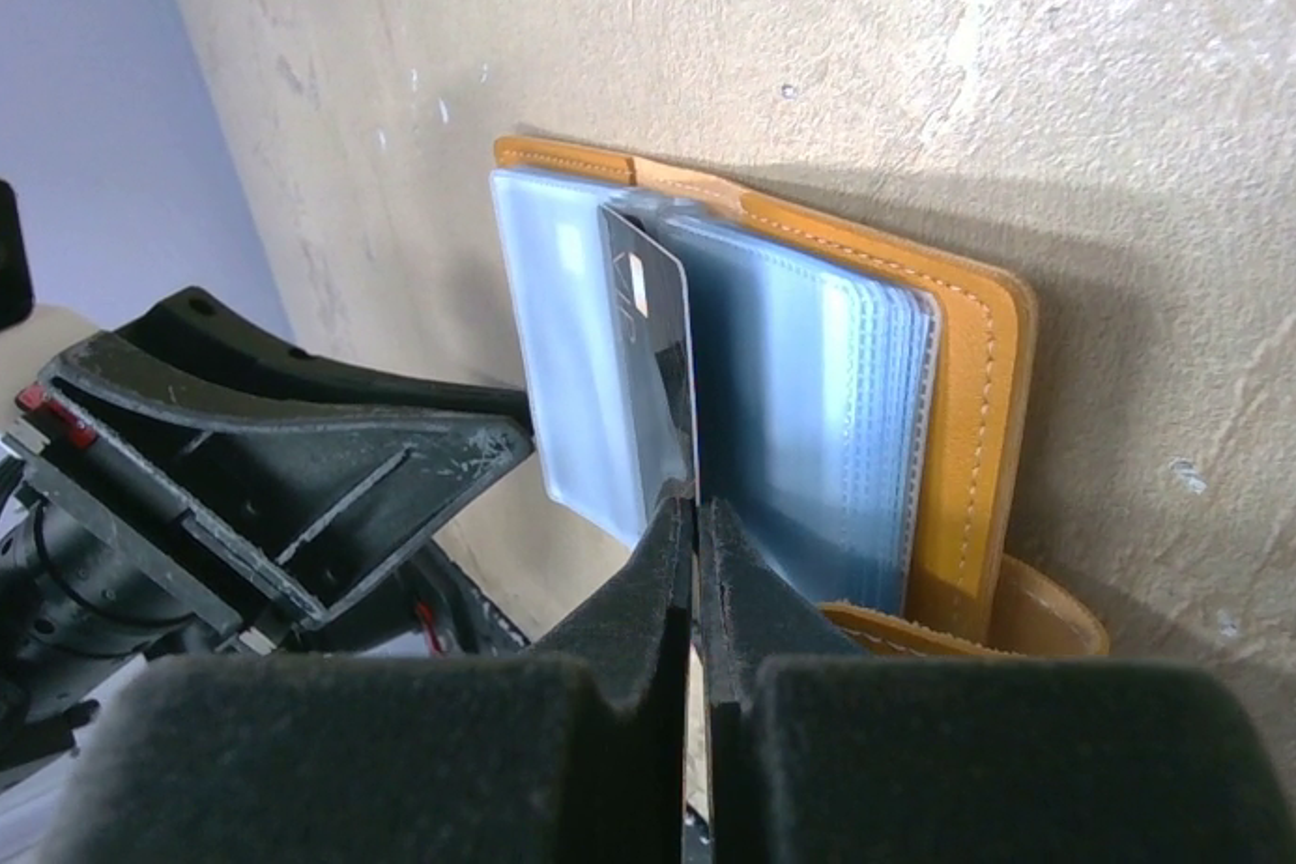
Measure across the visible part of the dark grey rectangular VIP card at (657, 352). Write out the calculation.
Actual size ≈ 4.9 cm
Edge pixels: (637, 222), (678, 479)
Size in the image = sqrt((678 - 637)^2 + (479 - 222)^2) = 260 px
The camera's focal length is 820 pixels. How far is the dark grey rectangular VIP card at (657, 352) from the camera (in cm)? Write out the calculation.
Distance from the camera = focal length * actual size / size in the image = 820 * 4.9 / 260 = 15.5 cm
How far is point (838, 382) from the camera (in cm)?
11.7
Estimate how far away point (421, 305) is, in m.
0.331
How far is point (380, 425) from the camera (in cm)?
22.6
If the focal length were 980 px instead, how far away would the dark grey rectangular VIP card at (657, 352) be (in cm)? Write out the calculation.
Distance from the camera = focal length * actual size / size in the image = 980 * 4.9 / 260 = 18.5 cm
